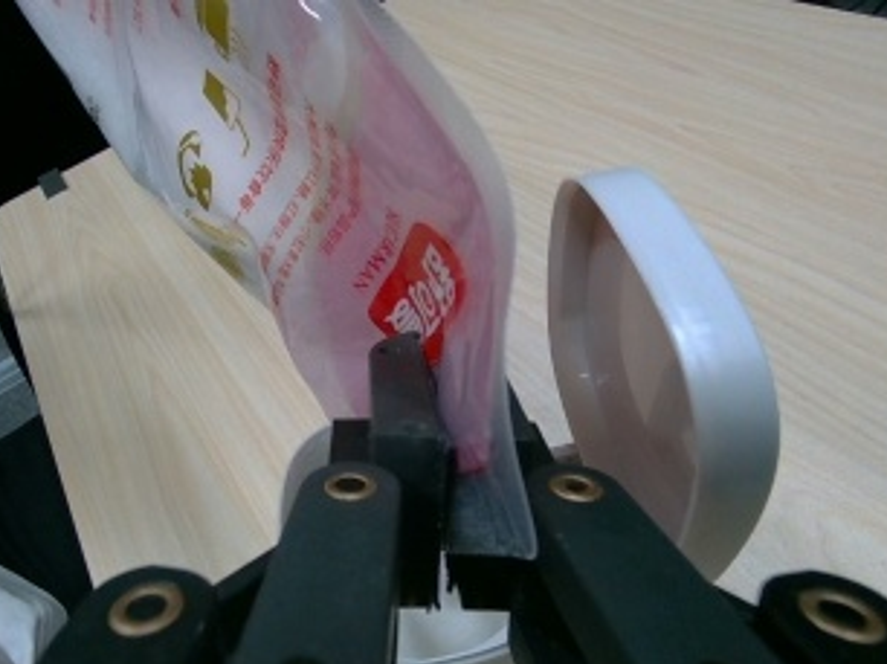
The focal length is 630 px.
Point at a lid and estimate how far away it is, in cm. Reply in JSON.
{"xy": [691, 381], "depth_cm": 8.8}
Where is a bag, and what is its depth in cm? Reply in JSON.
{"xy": [282, 117], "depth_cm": 12.1}
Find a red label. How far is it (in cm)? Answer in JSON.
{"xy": [418, 300], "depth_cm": 10.7}
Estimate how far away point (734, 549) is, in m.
0.100
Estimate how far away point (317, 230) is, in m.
0.133
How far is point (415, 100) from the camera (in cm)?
8.7
